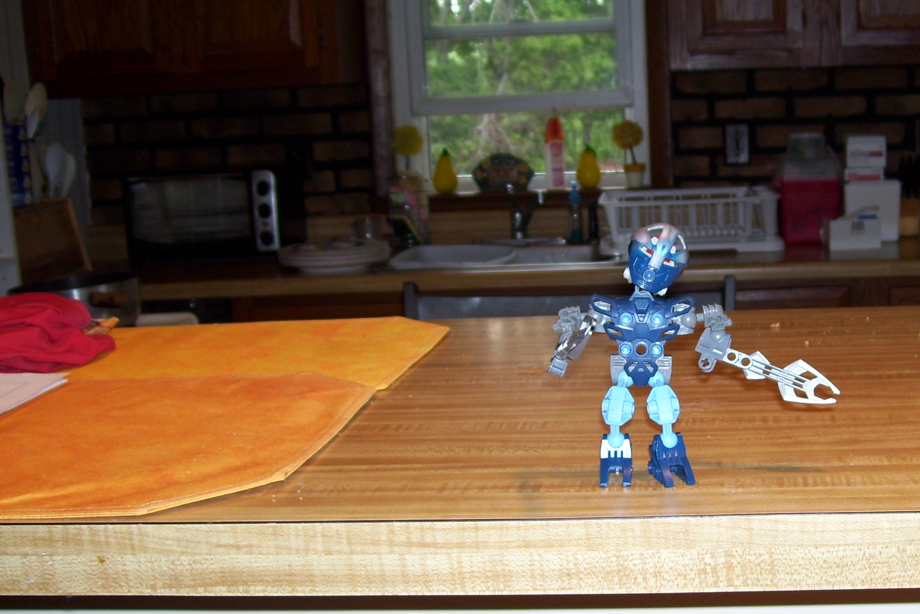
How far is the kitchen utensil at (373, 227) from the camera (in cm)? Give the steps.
Edge pixels: (351, 228), (390, 228)
Real size ≈ 10.4 cm
Size in pixels = 390 - 351 = 39 px
Focal length ≈ 1370 px
Distance = focal length × real size / size in pixels = 1370 × 10.4 / 39 = 365.3 cm
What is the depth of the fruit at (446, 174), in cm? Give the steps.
Edge pixels: (441, 150), (454, 192)
Real size ≈ 12.2 cm
Size in pixels = √((454 - 441)² + (192 - 150)²) = 44 px
Distance = focal length × real size / size in pixels = 1370 × 12.2 / 44 = 379.9 cm
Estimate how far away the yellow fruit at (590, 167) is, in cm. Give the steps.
Edge pixels: (587, 144), (591, 189)
Real size ≈ 12.7 cm
Size in pixels = √((591 - 587)² + (189 - 144)²) = 45 px
Distance = focal length × real size / size in pixels = 1370 × 12.7 / 45 = 386.6 cm
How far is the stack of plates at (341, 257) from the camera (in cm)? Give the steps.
Edge pixels: (279, 260), (389, 255)
Real size ≈ 28.1 cm
Size in pixels = √((389 - 279)² + (260 - 255)²) = 110 px
Distance = focal length × real size / size in pixels = 1370 × 28.1 / 110 = 350.0 cm
